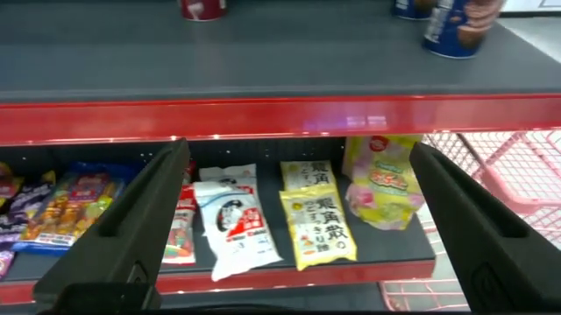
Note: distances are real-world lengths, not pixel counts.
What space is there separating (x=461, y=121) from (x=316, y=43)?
0.188 metres

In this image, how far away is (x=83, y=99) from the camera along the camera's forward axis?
262mm

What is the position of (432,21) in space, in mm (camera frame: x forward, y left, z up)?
(335, -180, 167)

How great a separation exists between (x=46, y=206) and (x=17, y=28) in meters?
0.385

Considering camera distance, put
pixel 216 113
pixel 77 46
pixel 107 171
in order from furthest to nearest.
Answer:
pixel 107 171 → pixel 77 46 → pixel 216 113

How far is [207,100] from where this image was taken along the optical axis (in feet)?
0.882

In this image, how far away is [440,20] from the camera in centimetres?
32.5

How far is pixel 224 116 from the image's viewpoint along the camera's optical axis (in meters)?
0.271

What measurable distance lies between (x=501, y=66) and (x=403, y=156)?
26.1 cm

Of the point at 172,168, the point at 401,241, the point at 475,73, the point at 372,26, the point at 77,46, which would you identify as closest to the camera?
the point at 172,168

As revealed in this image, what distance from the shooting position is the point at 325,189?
0.685 m

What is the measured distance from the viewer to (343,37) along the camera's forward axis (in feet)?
1.227

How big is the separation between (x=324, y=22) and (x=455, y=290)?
964 millimetres

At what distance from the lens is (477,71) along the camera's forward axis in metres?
0.309

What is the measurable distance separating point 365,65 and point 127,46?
0.286 m

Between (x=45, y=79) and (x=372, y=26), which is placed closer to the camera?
(x=45, y=79)

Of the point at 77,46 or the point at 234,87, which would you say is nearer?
the point at 234,87

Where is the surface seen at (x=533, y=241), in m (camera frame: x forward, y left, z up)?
(0.077, -0.068, -0.021)

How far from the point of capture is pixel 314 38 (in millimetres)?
368

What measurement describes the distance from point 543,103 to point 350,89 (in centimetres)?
19.8

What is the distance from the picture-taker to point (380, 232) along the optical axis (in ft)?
2.081

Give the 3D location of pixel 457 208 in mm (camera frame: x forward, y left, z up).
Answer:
(95, -59, -15)

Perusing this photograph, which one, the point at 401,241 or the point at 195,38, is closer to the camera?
the point at 195,38
